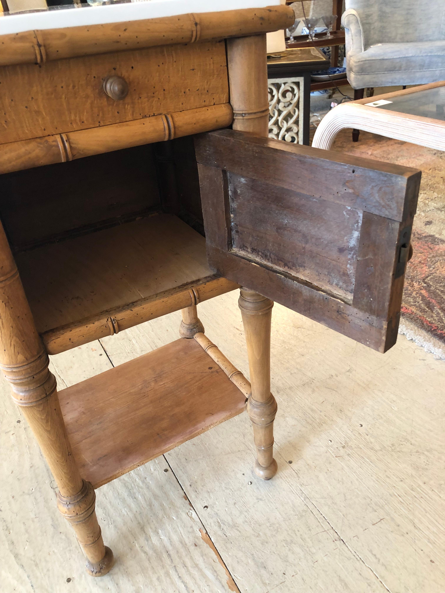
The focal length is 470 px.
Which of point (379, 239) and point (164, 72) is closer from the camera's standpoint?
point (379, 239)

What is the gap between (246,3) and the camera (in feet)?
1.65

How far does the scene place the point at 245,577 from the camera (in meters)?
0.71

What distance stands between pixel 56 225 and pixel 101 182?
0.38 ft

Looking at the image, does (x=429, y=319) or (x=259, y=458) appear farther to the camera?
(x=429, y=319)

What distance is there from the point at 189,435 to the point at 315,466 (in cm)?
25

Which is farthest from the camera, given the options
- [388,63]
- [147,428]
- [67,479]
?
[388,63]

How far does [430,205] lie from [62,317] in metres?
1.51

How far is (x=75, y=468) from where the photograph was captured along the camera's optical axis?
654mm

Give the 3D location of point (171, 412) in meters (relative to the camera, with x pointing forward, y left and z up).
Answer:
(0.83, 0.09, -0.20)

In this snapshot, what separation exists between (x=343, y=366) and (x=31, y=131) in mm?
830

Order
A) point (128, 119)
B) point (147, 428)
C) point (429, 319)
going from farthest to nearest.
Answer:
point (429, 319) > point (147, 428) > point (128, 119)

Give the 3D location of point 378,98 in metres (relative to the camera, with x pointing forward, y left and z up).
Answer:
(1.41, -0.46, 0.59)

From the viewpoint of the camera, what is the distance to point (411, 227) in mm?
416

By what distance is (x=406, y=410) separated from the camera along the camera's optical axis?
0.95 m

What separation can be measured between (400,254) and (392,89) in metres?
3.59

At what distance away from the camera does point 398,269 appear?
0.41 metres

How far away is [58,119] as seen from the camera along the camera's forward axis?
0.47 m

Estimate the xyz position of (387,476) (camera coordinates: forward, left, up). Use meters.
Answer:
(0.82, -0.29, -0.31)

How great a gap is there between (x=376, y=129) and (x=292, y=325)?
54 cm

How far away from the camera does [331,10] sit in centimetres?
396

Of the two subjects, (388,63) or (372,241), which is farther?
(388,63)

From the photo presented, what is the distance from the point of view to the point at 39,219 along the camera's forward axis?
2.76 ft
